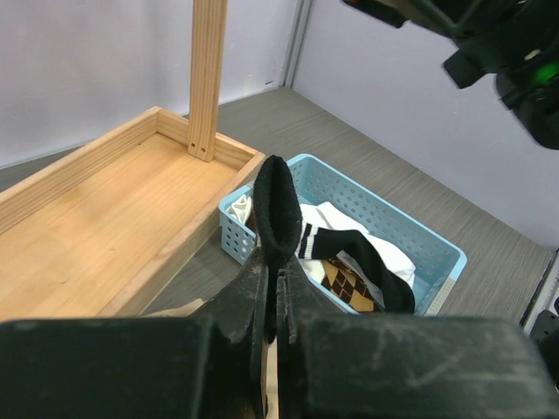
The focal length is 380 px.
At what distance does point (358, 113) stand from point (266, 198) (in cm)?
80.9

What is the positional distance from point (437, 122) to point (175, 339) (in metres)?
0.843

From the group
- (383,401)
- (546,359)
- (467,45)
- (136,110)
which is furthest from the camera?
(136,110)

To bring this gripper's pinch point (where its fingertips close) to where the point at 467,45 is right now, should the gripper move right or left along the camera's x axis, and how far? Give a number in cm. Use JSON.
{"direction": "right", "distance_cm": 11.4}

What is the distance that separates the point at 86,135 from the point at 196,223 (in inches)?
13.07

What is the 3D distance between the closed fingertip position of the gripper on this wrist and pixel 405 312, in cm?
40.6

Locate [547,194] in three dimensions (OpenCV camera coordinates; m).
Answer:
(0.501, -0.028, 0.701)

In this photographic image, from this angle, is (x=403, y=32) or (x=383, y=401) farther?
(x=403, y=32)

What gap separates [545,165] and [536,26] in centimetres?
59.1

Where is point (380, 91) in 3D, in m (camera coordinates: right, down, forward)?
(0.225, -0.264, 0.842)

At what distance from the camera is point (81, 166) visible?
570mm

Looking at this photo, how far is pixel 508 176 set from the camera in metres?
0.732

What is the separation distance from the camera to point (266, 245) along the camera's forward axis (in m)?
0.131

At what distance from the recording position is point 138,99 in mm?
719

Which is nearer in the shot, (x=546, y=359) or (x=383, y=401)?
(x=383, y=401)

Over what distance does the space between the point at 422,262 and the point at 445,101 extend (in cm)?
37.1

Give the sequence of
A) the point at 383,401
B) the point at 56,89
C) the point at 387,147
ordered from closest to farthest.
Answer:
1. the point at 383,401
2. the point at 56,89
3. the point at 387,147

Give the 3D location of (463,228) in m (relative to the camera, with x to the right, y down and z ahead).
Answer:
(0.343, 0.035, 0.702)

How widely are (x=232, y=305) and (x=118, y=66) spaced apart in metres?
0.681

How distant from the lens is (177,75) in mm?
755

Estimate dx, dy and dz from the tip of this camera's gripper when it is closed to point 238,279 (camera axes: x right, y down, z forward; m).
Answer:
(-0.009, 0.001, -0.041)

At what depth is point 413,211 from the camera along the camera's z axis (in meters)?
0.710

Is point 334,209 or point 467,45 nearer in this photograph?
point 467,45

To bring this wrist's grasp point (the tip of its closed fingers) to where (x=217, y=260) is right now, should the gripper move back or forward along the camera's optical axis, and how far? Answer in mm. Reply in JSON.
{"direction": "forward", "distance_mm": 385}

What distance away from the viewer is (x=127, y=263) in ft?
1.626

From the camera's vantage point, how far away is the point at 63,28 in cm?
55.4

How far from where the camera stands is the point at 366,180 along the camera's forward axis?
29.59 inches
